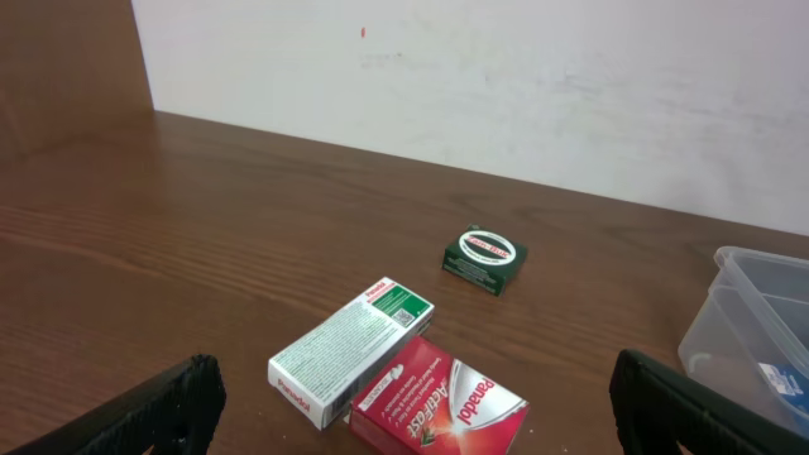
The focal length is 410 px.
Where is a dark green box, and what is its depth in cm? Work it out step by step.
Position in the image: (484, 258)
Edge pixels: (454, 243), (516, 274)
Apparent size = sqrt((516 - 454)^2 + (274 - 243)^2) = 69 px
Actual size ≈ 6.4 cm
Depth = focal length * actual size / apparent size = 410 * 6.4 / 69 = 38.0 cm
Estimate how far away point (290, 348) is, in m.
0.271
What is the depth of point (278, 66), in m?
0.597
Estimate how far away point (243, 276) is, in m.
0.364
